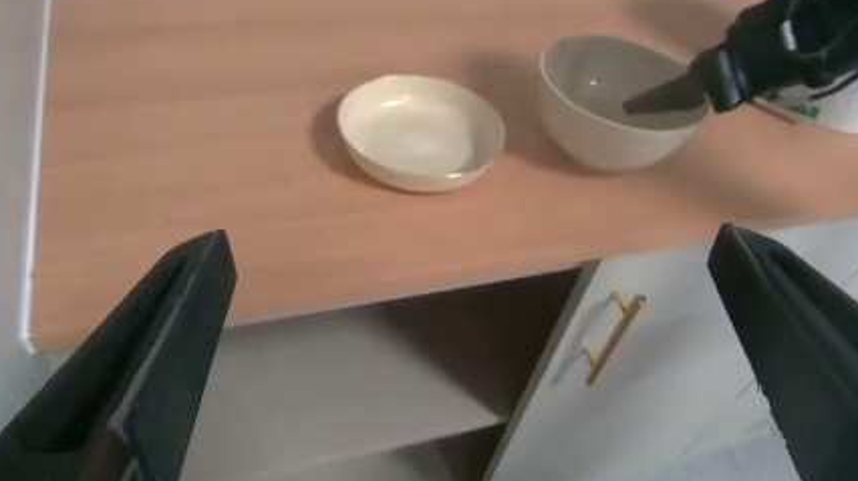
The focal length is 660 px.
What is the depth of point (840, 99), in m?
0.665
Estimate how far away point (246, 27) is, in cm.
63.6
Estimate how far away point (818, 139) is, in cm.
68.5
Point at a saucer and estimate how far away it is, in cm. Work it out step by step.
Location: (421, 129)
Opposite edges: (339, 133), (504, 133)
Apparent size = 504 - 339 = 165 px
Real size ≈ 14.1 cm
Distance from the camera = focal length × real size / apparent size = 660 × 14.1 / 165 = 56.4 cm
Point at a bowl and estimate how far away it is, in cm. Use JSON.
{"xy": [611, 97], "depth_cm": 61.2}
